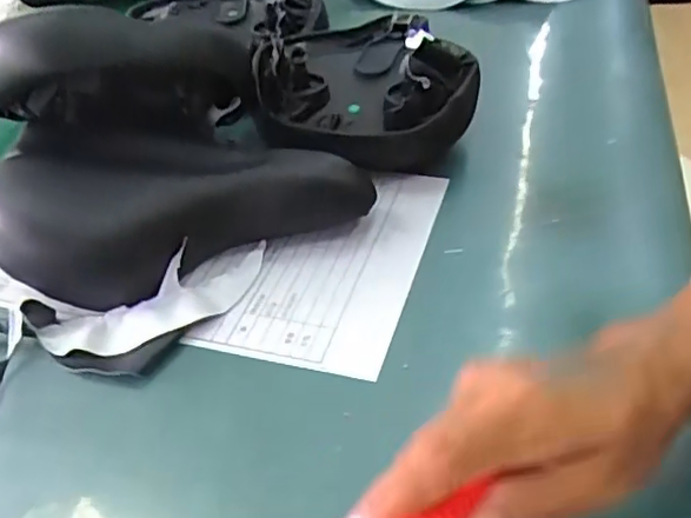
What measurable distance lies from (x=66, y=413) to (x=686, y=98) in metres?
0.96

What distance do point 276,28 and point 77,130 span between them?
0.837 ft

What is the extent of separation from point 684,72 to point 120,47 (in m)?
0.88

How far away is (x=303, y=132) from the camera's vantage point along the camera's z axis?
1.722 feet

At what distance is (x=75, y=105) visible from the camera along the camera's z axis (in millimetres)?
464

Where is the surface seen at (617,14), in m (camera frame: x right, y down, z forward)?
(0.365, -0.328, 0.917)

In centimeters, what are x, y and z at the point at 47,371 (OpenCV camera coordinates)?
(-17.5, 6.6, 41.4)

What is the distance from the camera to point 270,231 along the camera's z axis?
48.8 centimetres

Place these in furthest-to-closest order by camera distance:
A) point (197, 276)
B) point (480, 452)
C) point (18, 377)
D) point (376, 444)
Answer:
point (197, 276) > point (18, 377) > point (376, 444) > point (480, 452)

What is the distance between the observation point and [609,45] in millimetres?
948

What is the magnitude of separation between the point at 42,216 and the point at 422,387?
0.26 meters

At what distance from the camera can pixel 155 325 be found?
0.43 meters

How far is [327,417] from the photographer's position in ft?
1.23

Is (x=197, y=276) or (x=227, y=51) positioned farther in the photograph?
(x=227, y=51)

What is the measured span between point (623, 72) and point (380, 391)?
82.1 centimetres

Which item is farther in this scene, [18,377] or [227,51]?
[227,51]

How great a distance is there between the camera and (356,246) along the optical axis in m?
0.49

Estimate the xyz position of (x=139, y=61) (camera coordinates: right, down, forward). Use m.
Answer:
(-0.144, -0.138, 0.490)

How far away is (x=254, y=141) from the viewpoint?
604mm

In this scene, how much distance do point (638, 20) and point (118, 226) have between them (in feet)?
2.72

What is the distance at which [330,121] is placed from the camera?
542 millimetres

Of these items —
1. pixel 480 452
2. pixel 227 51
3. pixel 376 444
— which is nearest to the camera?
pixel 480 452

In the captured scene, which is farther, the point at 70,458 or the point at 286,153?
the point at 286,153
